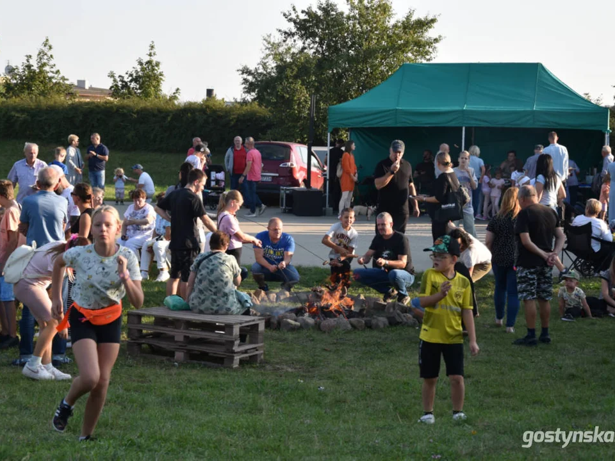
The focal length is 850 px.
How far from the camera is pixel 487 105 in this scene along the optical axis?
64.8 ft

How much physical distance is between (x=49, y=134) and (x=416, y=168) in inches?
860

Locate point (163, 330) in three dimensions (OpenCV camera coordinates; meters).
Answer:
(-1.37, 0.95, 8.06)

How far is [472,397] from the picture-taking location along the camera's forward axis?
684cm

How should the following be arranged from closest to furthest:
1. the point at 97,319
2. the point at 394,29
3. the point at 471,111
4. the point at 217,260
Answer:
the point at 97,319 < the point at 217,260 < the point at 471,111 < the point at 394,29

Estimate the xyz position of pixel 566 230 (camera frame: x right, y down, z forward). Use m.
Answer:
(3.70, 0.00, 12.12)

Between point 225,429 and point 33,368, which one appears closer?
point 225,429

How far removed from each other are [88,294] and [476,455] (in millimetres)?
2528

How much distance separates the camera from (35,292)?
7.04 m

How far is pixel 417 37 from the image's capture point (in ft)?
126

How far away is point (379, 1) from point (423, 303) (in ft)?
111

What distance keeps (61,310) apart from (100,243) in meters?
0.66

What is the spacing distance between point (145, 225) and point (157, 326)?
12.5 feet

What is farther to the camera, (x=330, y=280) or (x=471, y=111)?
(x=471, y=111)

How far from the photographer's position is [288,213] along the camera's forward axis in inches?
814

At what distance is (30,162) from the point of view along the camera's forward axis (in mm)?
13315

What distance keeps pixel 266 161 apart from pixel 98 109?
60.6ft

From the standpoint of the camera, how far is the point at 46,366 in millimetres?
7150

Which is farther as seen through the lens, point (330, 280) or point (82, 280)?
point (330, 280)

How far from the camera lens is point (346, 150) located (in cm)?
1908

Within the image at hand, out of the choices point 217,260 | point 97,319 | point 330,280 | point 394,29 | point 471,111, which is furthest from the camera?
point 394,29

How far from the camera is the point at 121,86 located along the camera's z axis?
46.6 metres

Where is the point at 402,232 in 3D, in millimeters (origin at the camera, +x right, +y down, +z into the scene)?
(1300, 31, 11595)
